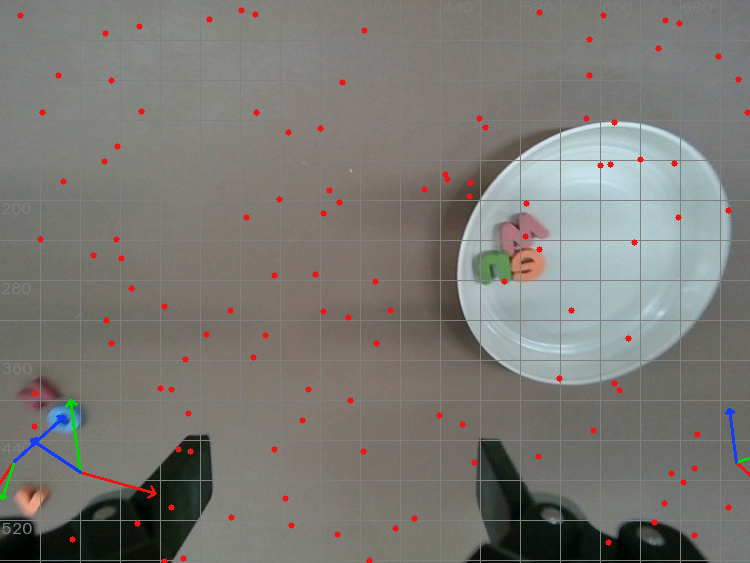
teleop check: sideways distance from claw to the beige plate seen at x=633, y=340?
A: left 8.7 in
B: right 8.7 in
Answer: B
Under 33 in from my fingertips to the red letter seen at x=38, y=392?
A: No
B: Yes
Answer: B
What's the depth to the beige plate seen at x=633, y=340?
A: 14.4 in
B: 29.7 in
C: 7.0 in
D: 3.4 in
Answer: A
